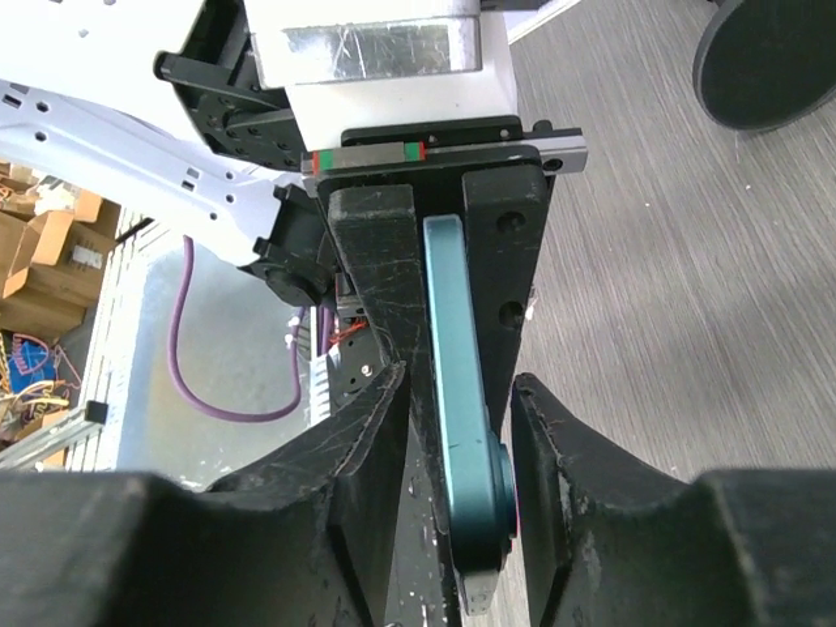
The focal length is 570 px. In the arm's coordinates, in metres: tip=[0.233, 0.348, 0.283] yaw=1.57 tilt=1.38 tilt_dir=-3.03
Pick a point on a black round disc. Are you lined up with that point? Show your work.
Black round disc: pixel (783, 46)
Where the gripper would land if it went straight down: (674, 510)
Offset right in the picture ~ 0.128 m
Offset up in the picture ~ 0.269 m
Picture right, in the arm's axes = (cos(yaw), sin(yaw)) = (cos(1.57), sin(1.57)) = (0.001, 1.000)
Picture up, in the arm's axes = (-sin(yaw), cos(yaw)) = (-1.000, 0.001)
Move = offset right * picture right + offset up * picture up = 0.128 * (0.001, 1.000) + 0.269 * (-1.000, 0.001) = (-0.269, 0.128) m
New position = tip + move = (0.233, 0.348) + (-0.269, 0.128) = (-0.036, 0.476) m
Distance to move = sqrt((-0.269)**2 + 0.128**2) = 0.298 m
Lined up (within 0.02 m)? 0.298 >= 0.02, so no
